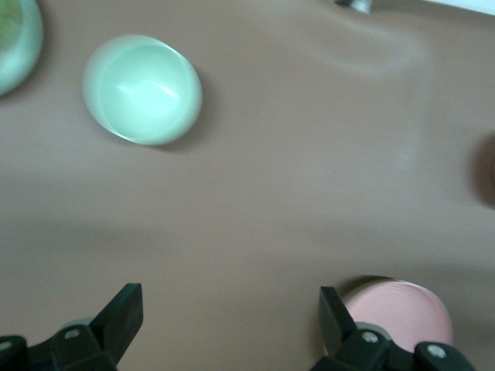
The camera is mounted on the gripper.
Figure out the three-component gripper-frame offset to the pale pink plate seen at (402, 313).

9.8 in to the right, 6.3 in down, 11.4 in forward

